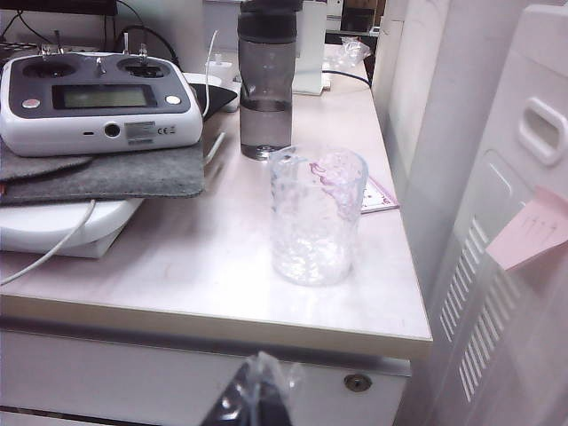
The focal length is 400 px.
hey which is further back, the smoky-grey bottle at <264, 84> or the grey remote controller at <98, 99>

The smoky-grey bottle

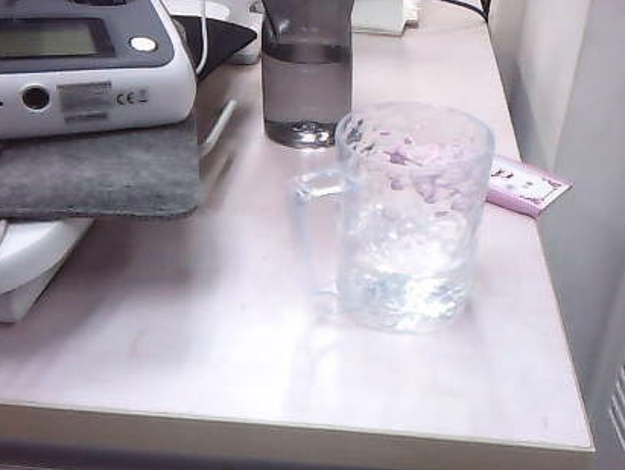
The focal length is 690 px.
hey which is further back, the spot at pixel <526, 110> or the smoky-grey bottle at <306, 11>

The spot at pixel <526, 110>

